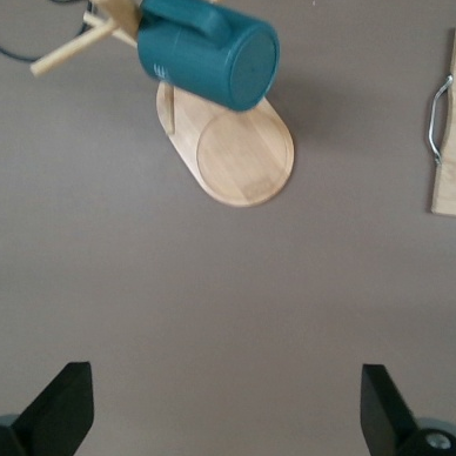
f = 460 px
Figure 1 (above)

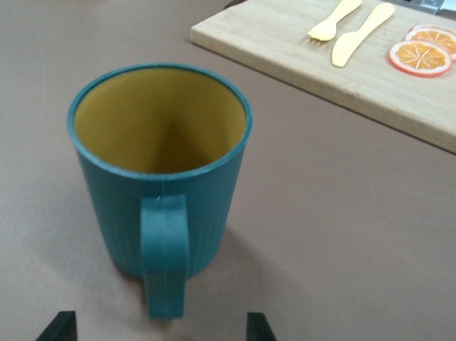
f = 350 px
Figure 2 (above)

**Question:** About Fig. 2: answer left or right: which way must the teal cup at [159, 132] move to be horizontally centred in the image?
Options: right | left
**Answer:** right

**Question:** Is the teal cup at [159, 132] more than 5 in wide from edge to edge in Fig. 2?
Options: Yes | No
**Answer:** No

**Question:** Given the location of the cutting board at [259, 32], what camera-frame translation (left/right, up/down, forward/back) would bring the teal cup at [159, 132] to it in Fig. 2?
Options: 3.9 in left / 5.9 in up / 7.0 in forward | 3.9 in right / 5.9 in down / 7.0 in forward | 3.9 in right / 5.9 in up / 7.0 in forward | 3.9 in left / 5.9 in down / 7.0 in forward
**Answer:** 3.9 in right / 5.9 in up / 7.0 in forward

